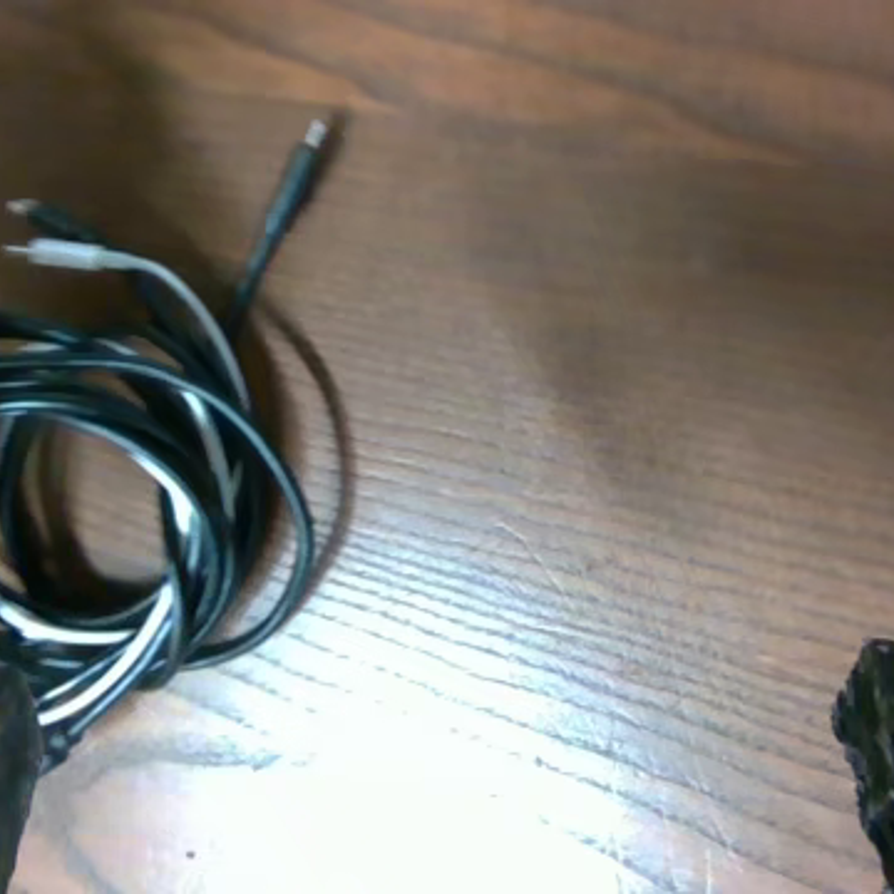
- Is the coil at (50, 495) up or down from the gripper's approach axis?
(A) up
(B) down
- (B) down
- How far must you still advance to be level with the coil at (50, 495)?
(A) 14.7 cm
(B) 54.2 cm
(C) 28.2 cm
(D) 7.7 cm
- (A) 14.7 cm
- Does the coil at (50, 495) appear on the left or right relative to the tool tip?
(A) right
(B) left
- (B) left
